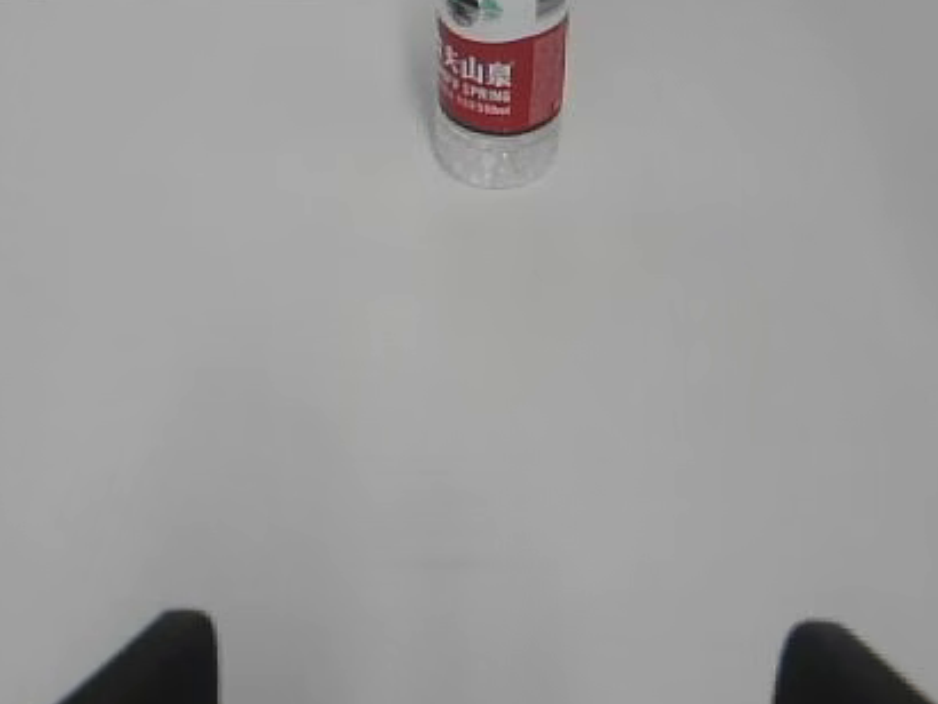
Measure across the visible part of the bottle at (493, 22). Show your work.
Actual size ≈ 5.7 cm
Edges: (438, 20), (566, 25)
Size in the image = √((566 - 438)² + (25 - 20)²) = 128 px
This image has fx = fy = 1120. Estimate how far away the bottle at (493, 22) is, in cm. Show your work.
Distance = focal length · actual size / size in the image = 1120 · 5.7 / 128 = 49.9 cm
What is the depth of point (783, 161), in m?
0.58
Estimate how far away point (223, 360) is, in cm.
47.6
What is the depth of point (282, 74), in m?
0.63
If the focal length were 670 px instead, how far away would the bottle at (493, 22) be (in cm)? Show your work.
Distance = focal length · actual size / size in the image = 670 · 5.7 / 128 = 29.8 cm
